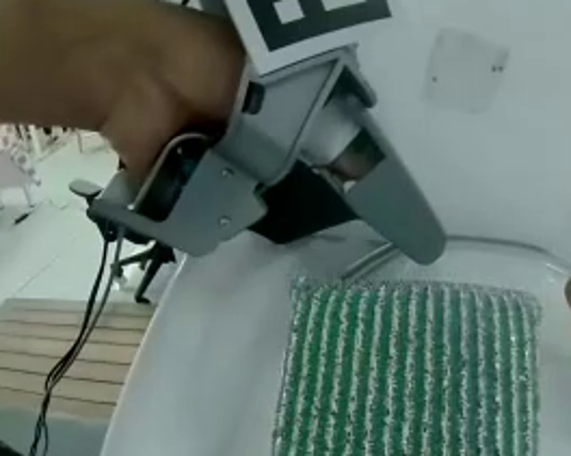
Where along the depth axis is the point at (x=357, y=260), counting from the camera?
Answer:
0.238 m
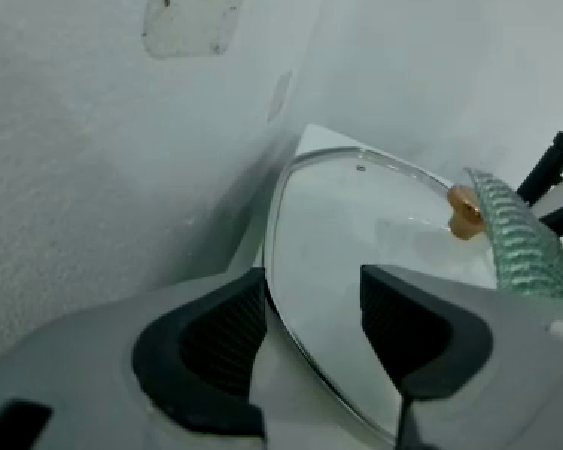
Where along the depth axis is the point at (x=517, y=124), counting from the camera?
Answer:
0.232 m
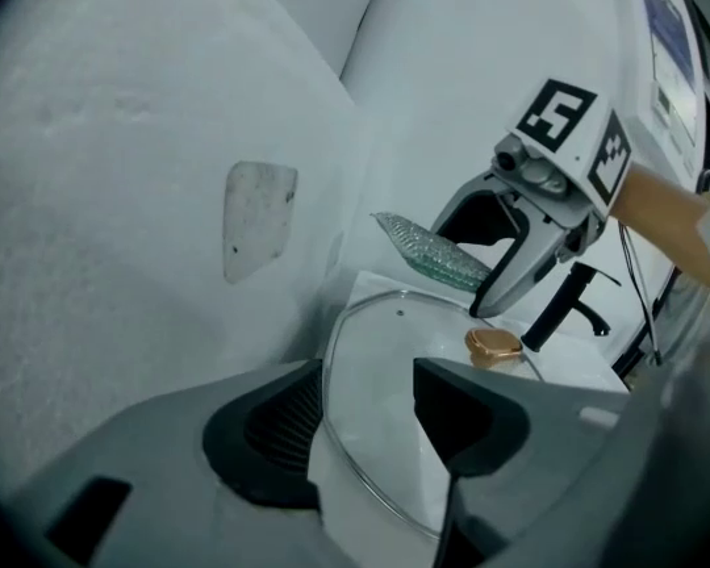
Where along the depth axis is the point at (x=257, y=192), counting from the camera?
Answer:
0.083 m
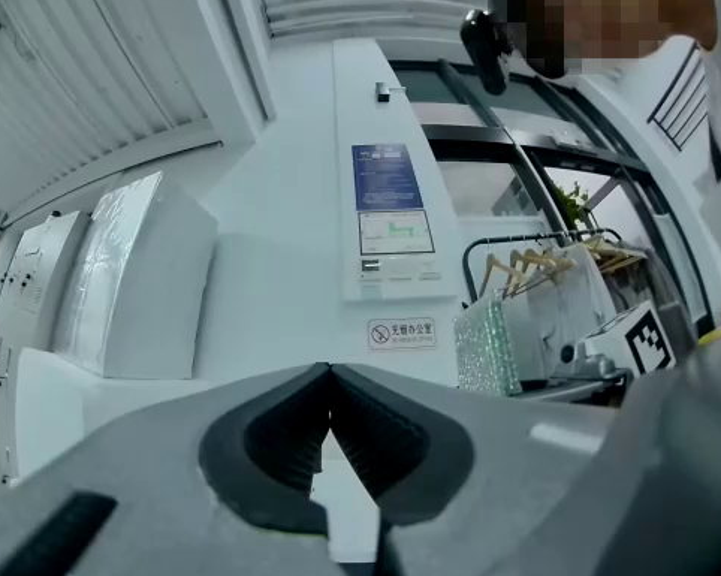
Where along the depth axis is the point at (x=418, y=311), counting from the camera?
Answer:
0.858 m
